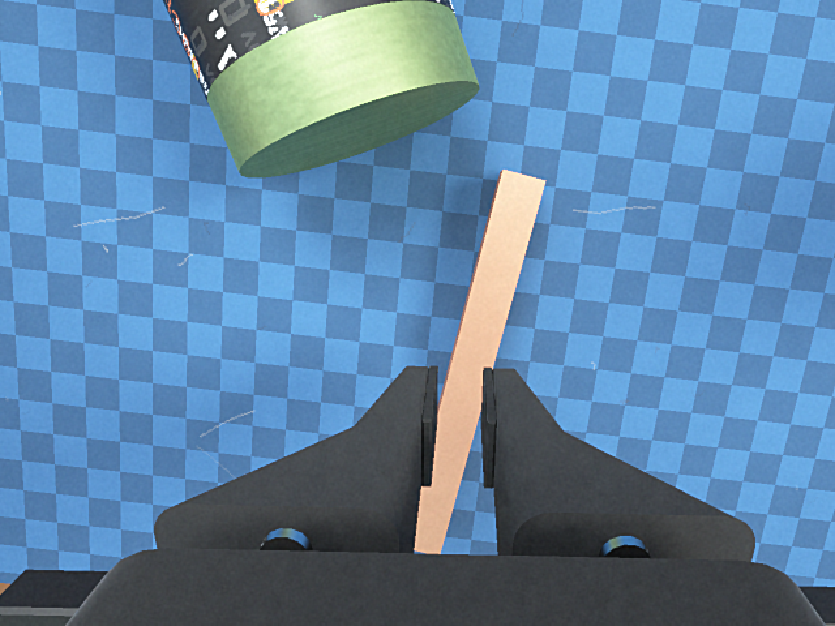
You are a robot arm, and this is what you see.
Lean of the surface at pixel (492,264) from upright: 90°
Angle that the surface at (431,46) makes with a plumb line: 42°
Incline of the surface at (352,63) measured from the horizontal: 15°
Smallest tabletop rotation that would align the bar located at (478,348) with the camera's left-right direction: 76°
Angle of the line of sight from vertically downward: 13°
